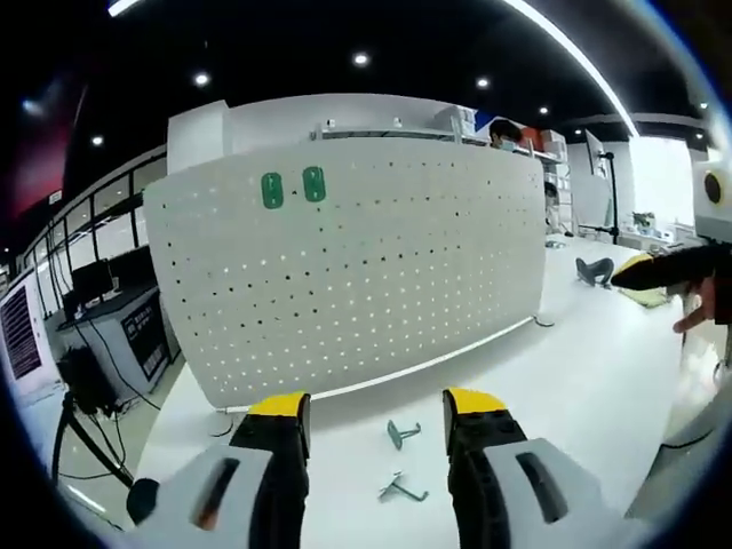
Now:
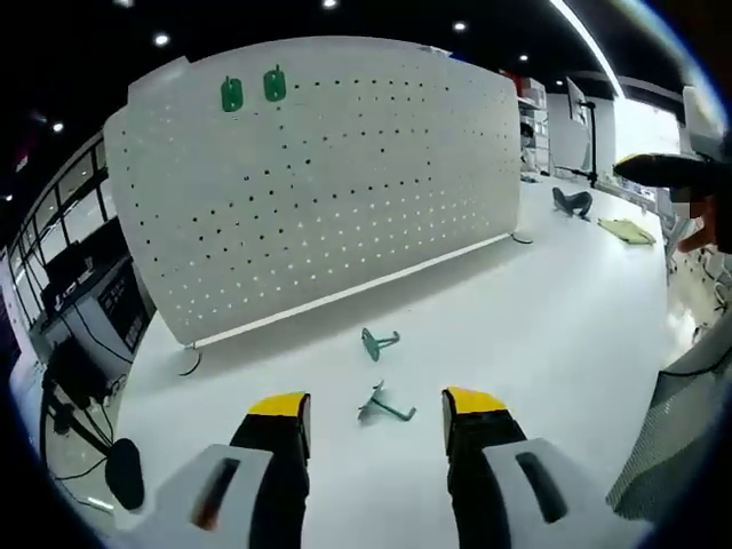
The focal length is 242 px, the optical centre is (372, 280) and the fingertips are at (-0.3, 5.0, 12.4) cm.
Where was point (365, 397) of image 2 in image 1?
[386, 481]
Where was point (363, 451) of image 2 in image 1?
[381, 520]
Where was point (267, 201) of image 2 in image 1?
[302, 282]
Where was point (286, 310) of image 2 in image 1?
[314, 382]
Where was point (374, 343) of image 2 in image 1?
[398, 434]
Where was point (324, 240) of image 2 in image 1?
[355, 321]
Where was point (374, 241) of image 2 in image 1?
[402, 325]
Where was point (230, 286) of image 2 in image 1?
[261, 354]
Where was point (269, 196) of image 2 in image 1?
[304, 276]
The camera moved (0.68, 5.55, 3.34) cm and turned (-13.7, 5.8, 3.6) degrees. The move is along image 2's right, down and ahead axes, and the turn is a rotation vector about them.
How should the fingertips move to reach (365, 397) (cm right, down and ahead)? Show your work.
In image 1: (386, 481)
Lens distortion: too large to triangulate
Depth by eye ≈ 21.8 cm
Right of the camera ≈ -0.7 cm
Down from the camera ≈ 11.5 cm
From the fingertips = (right, down, depth) − fingertips = (-0.7, 11.5, 21.8) − (-0.3, 5.0, 12.4) = (-0.4, 6.5, 9.4) cm
Would the fingertips close on that exact spot? no
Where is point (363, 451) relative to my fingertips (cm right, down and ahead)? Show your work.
In image 1: (381, 520)
Lens distortion: too large to triangulate
Depth by eye ≈ 16.8 cm
Right of the camera ≈ -0.8 cm
Down from the camera ≈ 14.5 cm
From the fingertips = (right, down, depth) − fingertips = (-0.8, 14.5, 16.8) − (-0.3, 5.0, 12.4) = (-0.5, 9.5, 4.4) cm
Would the fingertips close on that exact spot? no
